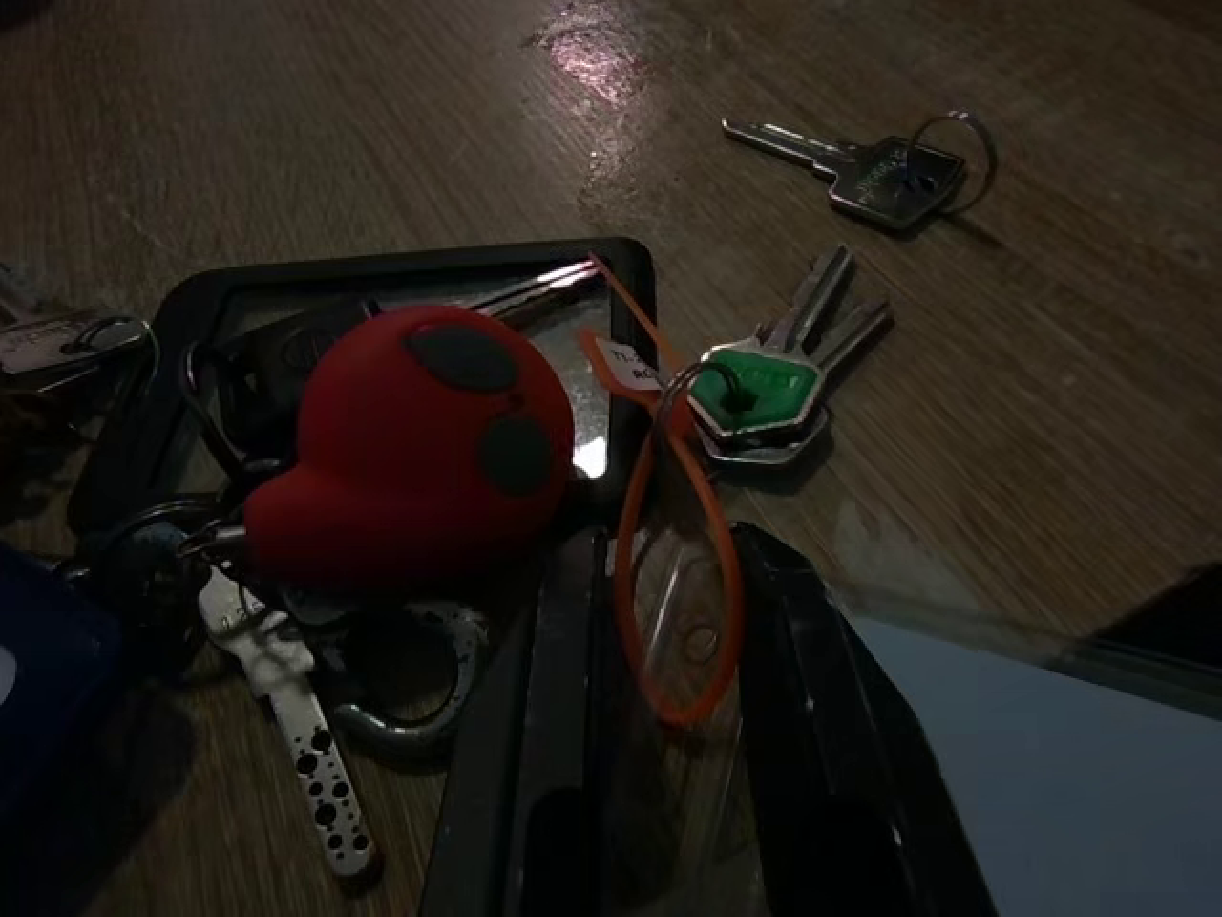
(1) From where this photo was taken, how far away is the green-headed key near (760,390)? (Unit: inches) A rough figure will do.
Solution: approx. 5in
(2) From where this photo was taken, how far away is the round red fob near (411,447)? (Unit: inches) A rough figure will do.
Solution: approx. 4in
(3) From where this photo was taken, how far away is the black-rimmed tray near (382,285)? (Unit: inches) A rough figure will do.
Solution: approx. 7in
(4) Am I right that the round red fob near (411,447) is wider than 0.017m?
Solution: yes
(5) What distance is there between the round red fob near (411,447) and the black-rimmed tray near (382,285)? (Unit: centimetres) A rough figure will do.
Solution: approx. 7cm
